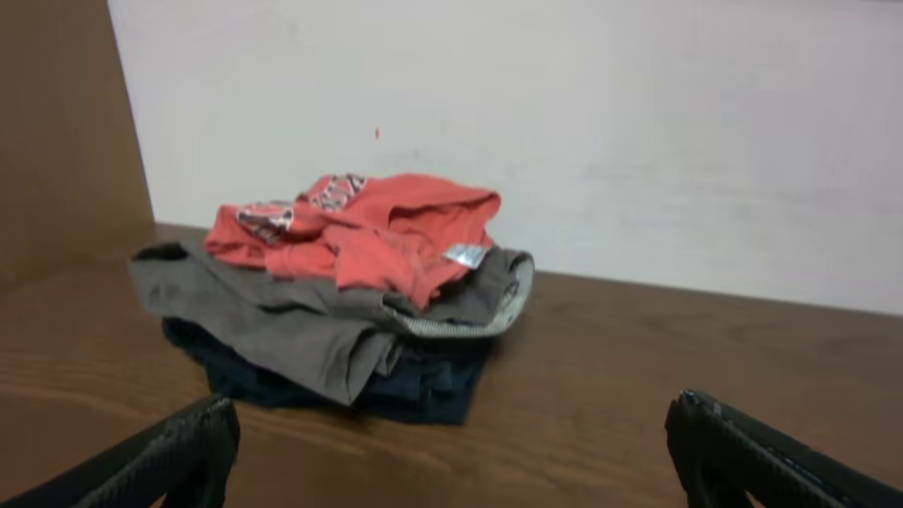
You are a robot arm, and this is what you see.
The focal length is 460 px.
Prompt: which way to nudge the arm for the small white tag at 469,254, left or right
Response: Right.

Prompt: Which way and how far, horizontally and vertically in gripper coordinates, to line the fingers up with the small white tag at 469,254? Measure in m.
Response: Right 0.012 meters, down 0.108 meters.

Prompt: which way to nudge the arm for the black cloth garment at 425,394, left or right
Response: Left.

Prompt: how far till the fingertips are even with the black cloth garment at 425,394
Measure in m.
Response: About 0.192 meters.

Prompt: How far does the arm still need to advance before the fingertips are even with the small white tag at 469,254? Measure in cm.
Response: About 29.6 centimeters.

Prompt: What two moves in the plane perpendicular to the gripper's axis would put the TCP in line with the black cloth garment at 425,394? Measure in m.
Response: Left 0.022 meters, down 0.174 meters.

